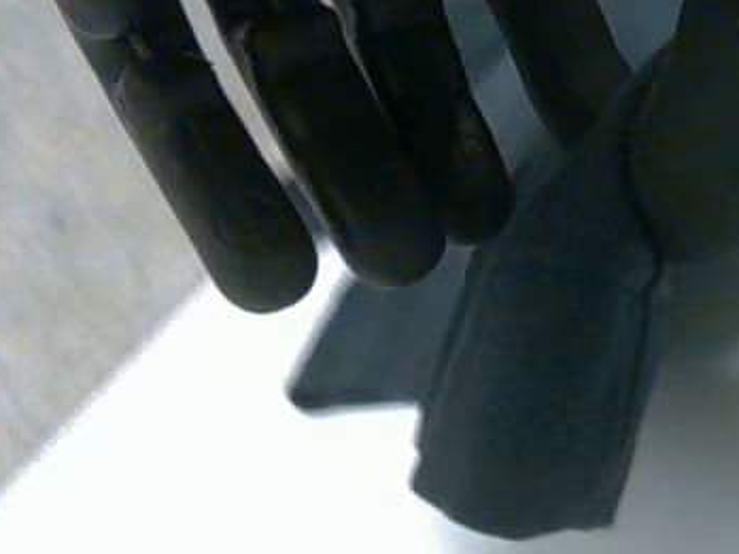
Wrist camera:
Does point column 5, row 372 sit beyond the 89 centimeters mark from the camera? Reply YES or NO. NO
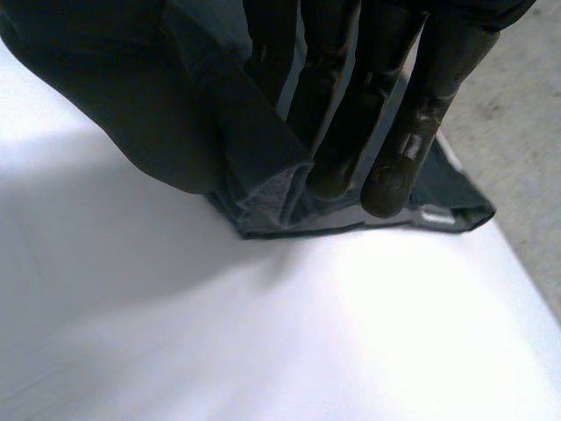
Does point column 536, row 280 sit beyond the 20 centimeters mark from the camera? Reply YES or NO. YES
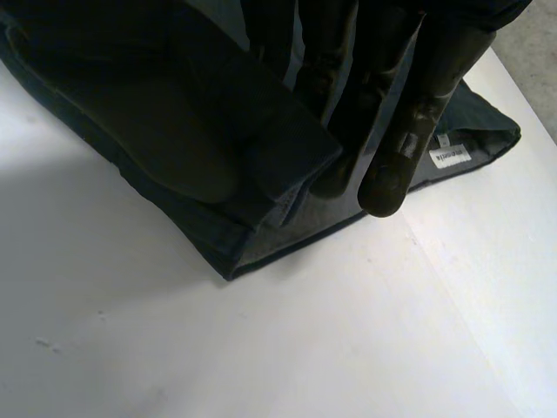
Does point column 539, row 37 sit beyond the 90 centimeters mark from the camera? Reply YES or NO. NO
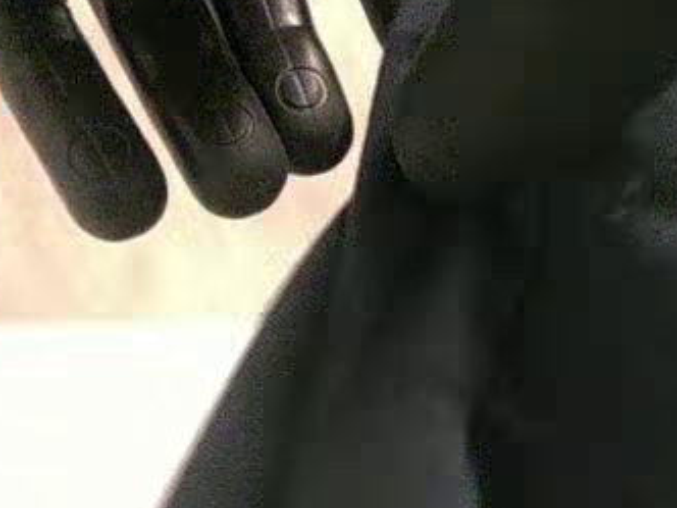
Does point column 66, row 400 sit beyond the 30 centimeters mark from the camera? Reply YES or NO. YES
